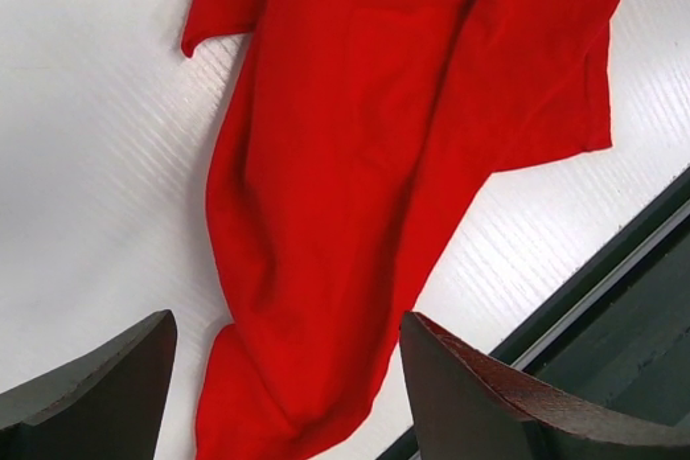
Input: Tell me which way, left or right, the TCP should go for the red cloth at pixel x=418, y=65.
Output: Right.
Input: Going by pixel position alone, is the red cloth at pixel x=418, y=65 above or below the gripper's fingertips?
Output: Above.
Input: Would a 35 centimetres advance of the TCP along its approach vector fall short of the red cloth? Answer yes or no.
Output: No.
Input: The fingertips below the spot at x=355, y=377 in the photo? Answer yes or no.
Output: No.
